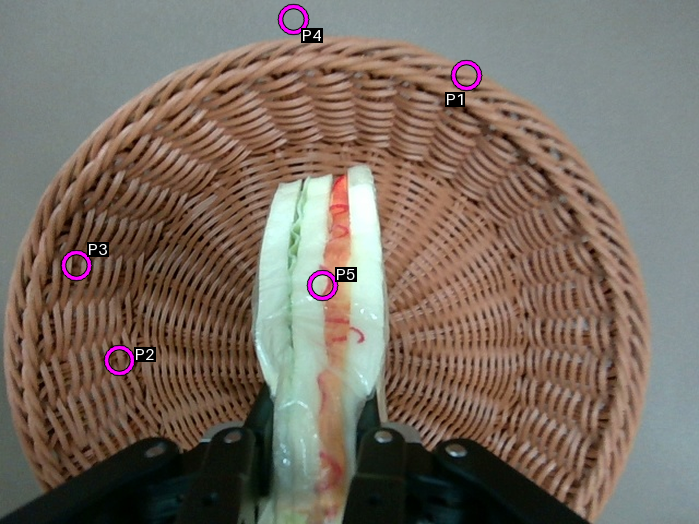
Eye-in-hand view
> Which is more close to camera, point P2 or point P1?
Point P1 sits closer.
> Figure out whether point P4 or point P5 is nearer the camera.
Point P5, by the look of it.
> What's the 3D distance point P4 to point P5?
I'd say 159 mm.
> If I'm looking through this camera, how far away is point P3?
Looks like 199 mm.
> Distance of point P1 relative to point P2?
roughly 224 mm
